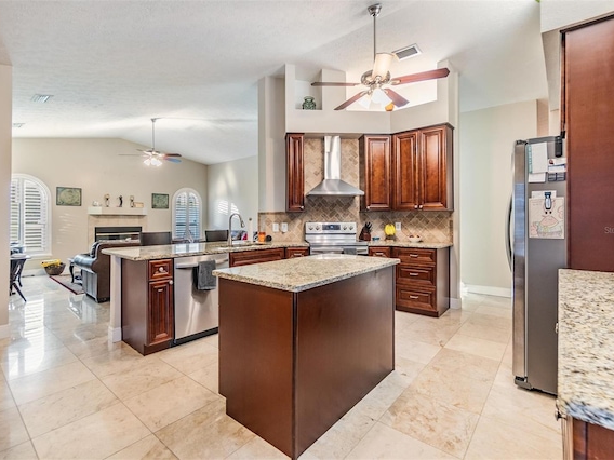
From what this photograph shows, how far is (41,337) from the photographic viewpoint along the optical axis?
10.4ft

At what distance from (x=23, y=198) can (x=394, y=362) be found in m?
8.91

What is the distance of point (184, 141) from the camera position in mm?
8570

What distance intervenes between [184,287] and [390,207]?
306 cm

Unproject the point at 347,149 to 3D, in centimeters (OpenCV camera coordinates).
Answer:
(63, -126, 489)

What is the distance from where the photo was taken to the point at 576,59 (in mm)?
1921

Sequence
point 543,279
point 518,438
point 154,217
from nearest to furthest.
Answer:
point 518,438 → point 543,279 → point 154,217

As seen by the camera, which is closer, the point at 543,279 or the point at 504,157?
the point at 543,279

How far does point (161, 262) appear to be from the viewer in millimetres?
2807

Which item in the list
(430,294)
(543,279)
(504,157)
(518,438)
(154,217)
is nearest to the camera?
(518,438)

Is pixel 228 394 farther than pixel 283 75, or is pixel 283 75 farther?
pixel 283 75

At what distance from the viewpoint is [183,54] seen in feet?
12.1

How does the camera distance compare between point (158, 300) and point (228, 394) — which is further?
point (158, 300)

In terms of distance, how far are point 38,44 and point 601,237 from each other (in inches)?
200

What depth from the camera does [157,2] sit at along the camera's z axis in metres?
2.73

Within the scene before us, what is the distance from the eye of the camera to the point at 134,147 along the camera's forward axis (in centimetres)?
906

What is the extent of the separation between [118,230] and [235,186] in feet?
11.7

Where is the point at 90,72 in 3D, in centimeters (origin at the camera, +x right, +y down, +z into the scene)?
(-282, -205, 394)

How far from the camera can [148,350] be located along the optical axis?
9.08 feet

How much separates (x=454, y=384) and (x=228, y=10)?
12.4 ft

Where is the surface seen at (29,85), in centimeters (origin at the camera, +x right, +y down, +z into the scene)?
(-381, -198, 414)

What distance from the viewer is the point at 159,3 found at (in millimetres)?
2746

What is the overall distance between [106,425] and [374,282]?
1894mm
